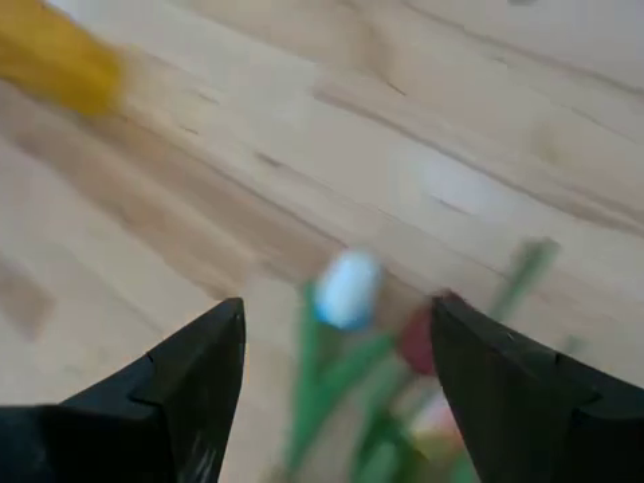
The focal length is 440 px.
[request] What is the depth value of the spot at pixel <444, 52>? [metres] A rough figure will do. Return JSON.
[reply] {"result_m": 0.27}
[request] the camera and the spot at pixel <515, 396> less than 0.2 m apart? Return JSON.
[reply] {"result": true}
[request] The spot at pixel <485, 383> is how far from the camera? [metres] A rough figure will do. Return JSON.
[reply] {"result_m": 0.08}
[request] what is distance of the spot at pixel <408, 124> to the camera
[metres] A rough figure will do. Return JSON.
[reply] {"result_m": 0.27}
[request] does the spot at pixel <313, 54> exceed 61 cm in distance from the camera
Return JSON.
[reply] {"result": false}
